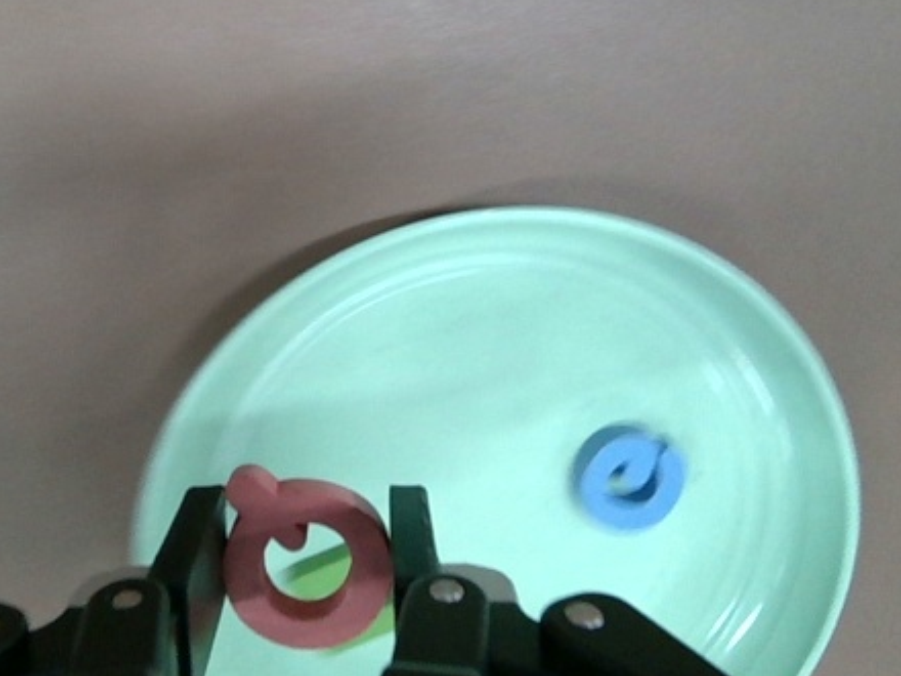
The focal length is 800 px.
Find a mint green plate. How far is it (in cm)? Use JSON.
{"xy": [449, 357], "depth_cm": 22.3}
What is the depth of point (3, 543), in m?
0.23
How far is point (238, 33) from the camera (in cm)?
20.5
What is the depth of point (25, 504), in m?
0.23
